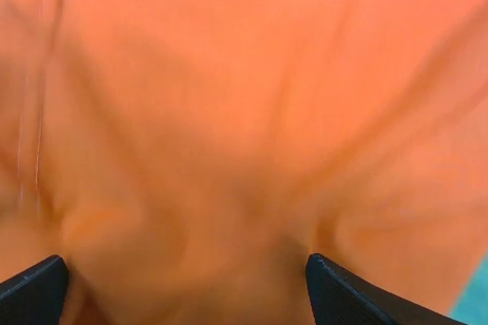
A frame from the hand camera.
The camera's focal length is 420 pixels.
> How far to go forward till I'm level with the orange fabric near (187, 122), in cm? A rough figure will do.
4
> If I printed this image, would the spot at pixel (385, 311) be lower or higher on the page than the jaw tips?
lower
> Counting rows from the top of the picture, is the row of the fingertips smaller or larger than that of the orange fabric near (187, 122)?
larger
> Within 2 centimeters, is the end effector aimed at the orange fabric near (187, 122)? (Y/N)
N
